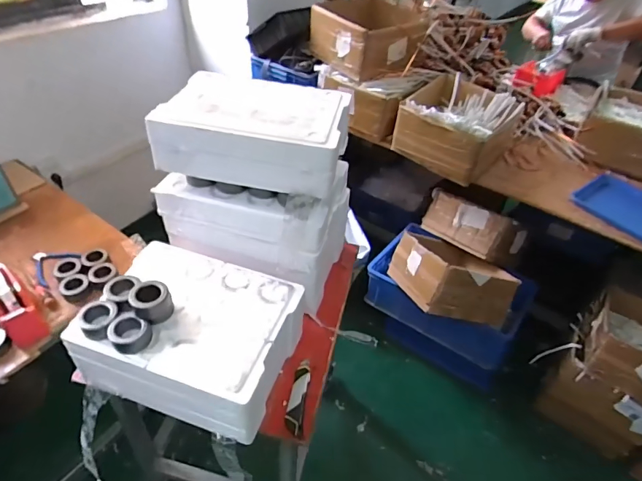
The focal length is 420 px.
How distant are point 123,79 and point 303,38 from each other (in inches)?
28.57

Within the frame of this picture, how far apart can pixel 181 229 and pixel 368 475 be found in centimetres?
98.9

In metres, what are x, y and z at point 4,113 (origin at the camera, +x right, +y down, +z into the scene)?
(-1.069, -0.430, 1.415)

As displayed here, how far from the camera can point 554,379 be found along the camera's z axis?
1.536 metres

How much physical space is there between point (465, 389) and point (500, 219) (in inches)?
25.92

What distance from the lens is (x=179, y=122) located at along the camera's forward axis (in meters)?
0.836

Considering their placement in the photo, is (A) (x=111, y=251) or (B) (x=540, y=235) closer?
(A) (x=111, y=251)

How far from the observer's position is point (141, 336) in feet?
2.451

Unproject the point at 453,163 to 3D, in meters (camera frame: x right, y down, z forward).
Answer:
(0.416, -0.242, 1.319)

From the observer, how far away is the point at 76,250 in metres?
1.183

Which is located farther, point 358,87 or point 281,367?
point 358,87

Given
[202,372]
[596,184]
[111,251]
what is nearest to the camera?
[202,372]

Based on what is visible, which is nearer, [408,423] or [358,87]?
[358,87]

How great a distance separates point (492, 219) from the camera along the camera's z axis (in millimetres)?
1449

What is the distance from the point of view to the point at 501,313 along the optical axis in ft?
4.999

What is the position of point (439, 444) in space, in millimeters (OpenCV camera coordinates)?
(455, 785, 1608)

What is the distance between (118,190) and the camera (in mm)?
1767

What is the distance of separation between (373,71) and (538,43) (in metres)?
1.124

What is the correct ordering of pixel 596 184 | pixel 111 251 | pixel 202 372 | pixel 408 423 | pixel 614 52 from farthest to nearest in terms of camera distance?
pixel 614 52 > pixel 408 423 > pixel 596 184 > pixel 111 251 > pixel 202 372

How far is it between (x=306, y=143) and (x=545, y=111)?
45.88 inches

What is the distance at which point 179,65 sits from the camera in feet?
5.837

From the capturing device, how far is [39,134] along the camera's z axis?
1.521 metres

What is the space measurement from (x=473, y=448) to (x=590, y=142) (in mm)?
1134
